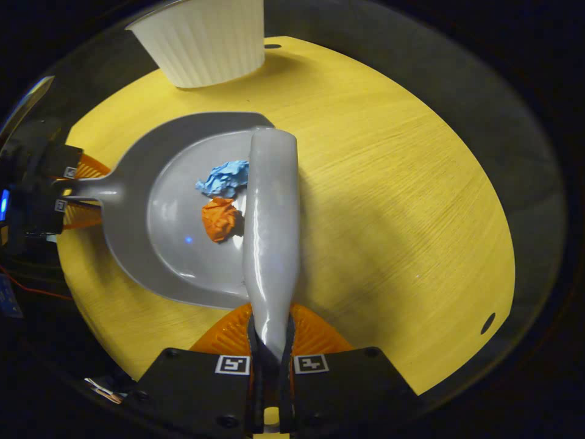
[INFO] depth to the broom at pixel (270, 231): 113 mm
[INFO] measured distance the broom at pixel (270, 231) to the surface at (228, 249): 84 mm
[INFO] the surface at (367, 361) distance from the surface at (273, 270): 74 mm
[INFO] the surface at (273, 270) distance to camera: 107 mm
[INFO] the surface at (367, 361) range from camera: 59 mm
